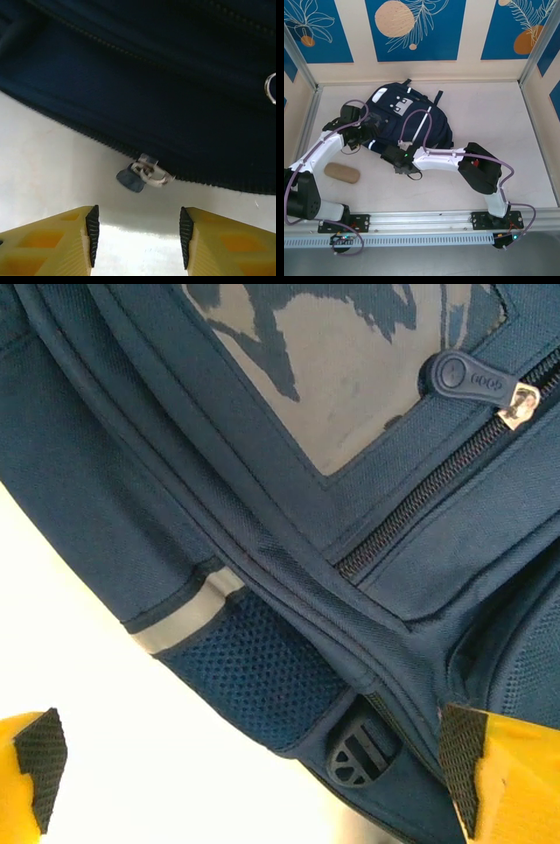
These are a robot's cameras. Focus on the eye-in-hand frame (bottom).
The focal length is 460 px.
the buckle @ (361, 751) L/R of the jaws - Right.
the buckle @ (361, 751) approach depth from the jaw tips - 6.5 cm.
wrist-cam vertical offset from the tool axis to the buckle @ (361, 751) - Down 7.7 cm.
